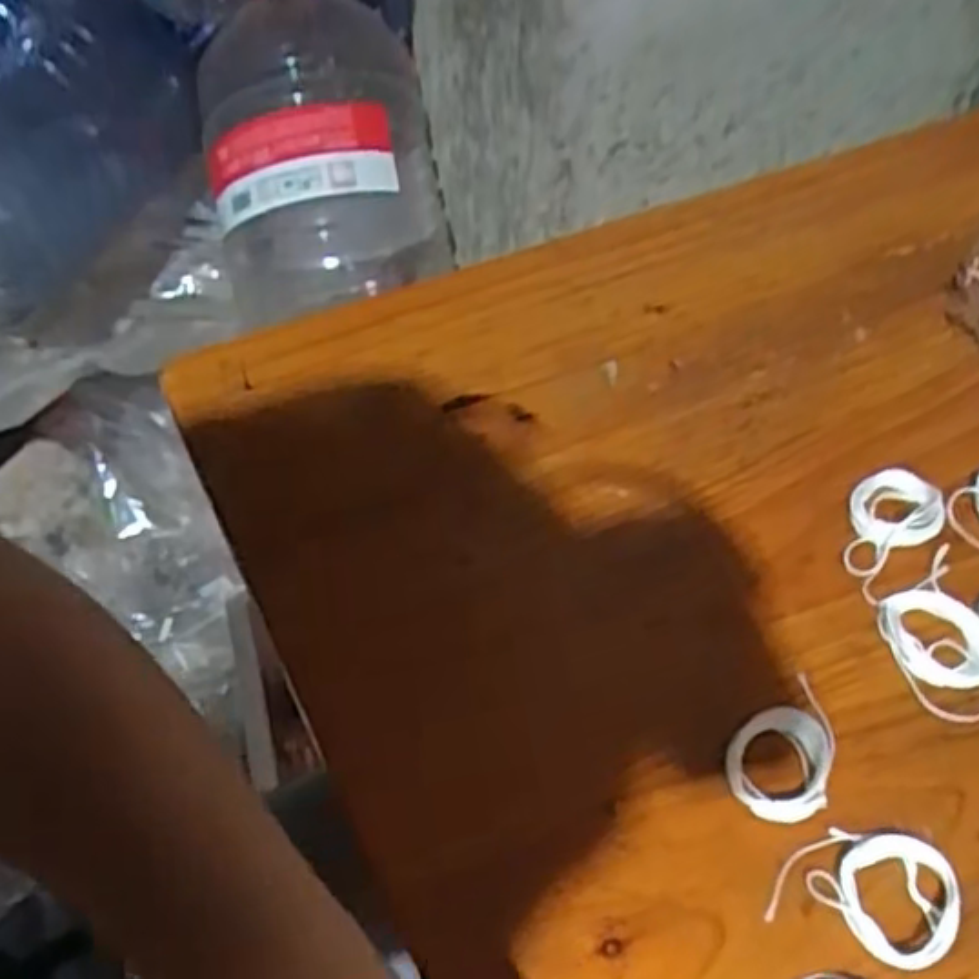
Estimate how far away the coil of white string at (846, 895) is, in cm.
33.1
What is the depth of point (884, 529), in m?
0.419
